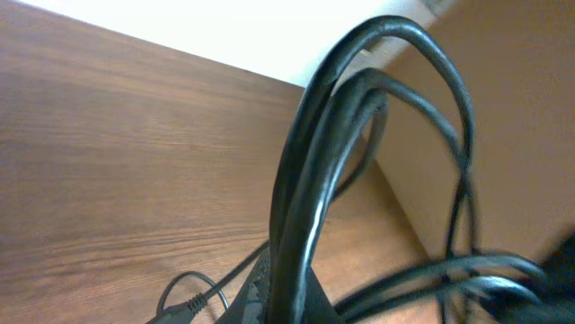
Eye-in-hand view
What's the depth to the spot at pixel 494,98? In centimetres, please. Around 75.1cm
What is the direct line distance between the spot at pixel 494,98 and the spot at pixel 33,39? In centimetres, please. Around 96.4cm
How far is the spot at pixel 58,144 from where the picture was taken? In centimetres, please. Around 36.3cm
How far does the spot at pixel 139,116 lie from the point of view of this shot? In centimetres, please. Around 46.2cm
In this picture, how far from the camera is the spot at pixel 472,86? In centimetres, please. Around 78.9cm
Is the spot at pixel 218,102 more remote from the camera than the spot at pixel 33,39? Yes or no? Yes
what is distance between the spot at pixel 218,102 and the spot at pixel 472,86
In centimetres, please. Around 67.7cm
